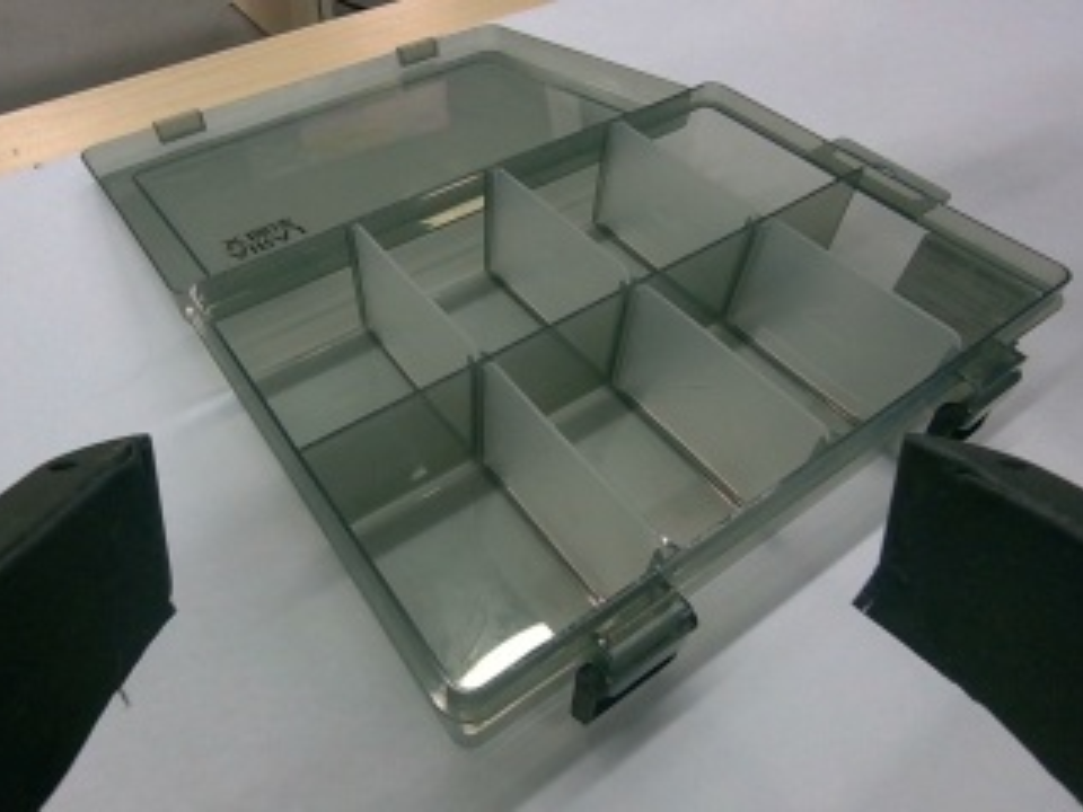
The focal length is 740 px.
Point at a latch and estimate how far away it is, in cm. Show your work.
Location: (634, 651)
Endpoints: (572, 696), (688, 609)
Apparent size = sqrt((688 - 572)**2 + (696 - 609)**2) = 145 px
Physical size ~ 3.0 cm
Distance = focal length * physical size / apparent size = 740 * 3.0 / 145 = 15.3 cm
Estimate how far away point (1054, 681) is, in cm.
6.2
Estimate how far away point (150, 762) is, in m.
0.16
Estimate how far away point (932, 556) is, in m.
0.07
